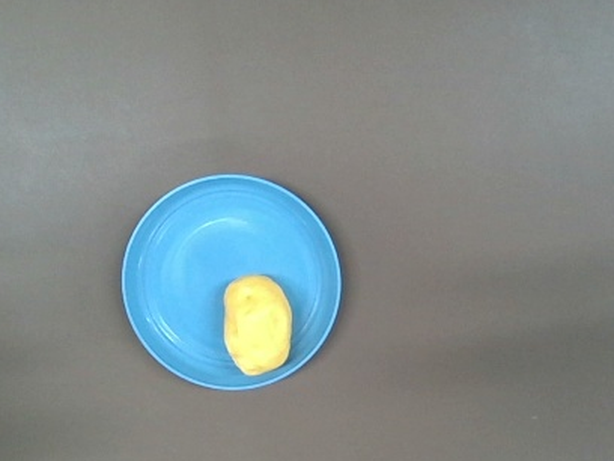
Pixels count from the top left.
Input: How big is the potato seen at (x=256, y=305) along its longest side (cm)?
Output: 8.7
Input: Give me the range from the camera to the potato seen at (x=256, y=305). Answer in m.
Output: 0.511
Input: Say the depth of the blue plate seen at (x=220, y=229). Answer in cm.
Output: 54.0
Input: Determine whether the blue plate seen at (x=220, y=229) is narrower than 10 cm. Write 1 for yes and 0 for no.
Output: 0
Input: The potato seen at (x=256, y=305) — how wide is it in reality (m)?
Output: 0.059
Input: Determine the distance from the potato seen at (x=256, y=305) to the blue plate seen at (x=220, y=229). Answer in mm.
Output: 82
